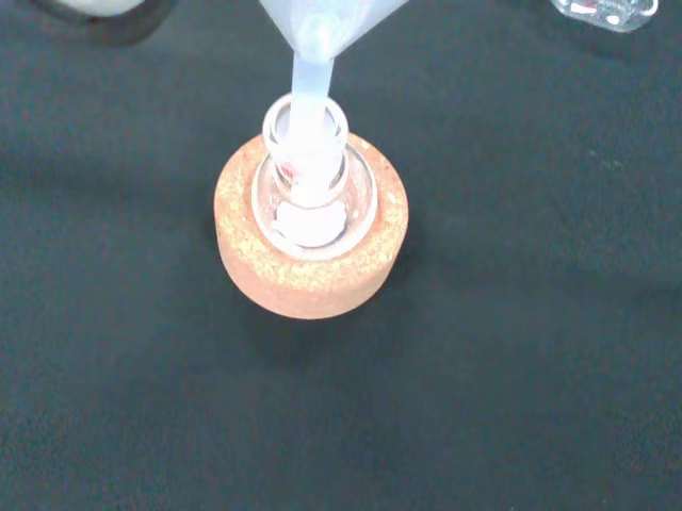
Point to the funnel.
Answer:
(321, 26)

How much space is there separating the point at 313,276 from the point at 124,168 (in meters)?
0.108

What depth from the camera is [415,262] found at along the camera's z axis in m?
0.289

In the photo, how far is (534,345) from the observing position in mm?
279

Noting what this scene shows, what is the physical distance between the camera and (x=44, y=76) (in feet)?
1.005

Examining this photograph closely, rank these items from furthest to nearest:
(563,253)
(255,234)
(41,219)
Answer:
(563,253)
(41,219)
(255,234)

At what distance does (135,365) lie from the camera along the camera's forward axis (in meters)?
0.254

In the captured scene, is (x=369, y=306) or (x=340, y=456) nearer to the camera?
(x=340, y=456)

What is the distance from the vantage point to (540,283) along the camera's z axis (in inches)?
11.50

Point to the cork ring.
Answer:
(310,281)

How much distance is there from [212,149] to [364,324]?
0.108 metres

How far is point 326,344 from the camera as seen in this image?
0.876 feet

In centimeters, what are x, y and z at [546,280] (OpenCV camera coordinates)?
(9.1, 1.1, 29.3)

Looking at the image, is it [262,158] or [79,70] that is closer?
[262,158]

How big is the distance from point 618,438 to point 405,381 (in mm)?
89

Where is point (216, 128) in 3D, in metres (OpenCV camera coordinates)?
(-0.060, -0.060, 0.306)

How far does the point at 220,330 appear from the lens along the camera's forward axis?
264 millimetres

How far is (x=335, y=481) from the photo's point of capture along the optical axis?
24.4 centimetres

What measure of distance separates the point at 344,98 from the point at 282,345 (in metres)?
0.132
